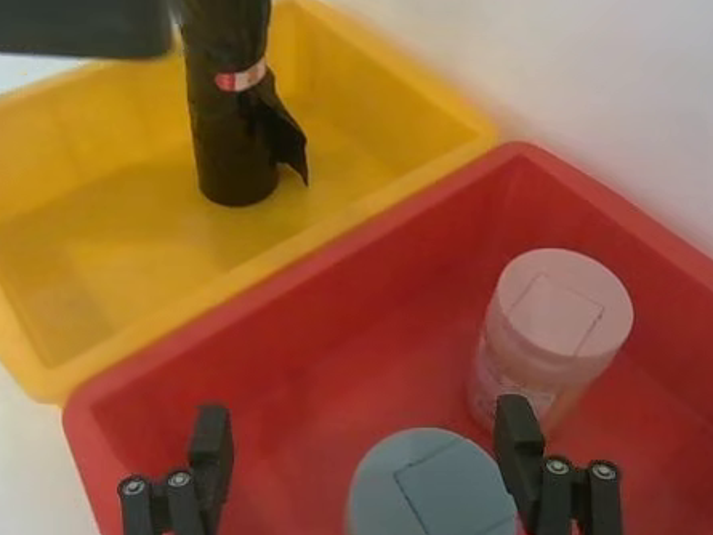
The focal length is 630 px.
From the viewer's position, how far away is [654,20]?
259 millimetres

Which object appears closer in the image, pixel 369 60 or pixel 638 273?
pixel 638 273

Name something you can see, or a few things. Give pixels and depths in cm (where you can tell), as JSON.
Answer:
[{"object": "clear jar", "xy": [555, 316]}, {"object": "grey-lidded jar", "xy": [431, 494], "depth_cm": 18.1}]

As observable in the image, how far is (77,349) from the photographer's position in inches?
12.02

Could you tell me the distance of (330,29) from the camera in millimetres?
371

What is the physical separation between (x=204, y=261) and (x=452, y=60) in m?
0.175

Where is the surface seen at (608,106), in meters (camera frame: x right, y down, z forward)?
(0.115, -0.074, 0.293)

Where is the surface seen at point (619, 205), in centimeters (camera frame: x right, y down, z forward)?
(11.9, -2.8, 28.8)

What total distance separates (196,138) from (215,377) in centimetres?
14.5

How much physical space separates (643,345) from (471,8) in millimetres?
186

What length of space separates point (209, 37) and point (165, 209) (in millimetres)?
120

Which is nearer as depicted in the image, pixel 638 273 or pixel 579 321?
pixel 579 321

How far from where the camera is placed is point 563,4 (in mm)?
284

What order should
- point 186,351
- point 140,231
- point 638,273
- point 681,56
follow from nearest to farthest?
point 186,351
point 681,56
point 638,273
point 140,231

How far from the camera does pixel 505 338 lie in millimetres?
231

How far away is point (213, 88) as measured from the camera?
0.299 m

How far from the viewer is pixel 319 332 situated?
0.927ft

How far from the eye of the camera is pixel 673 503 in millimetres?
264
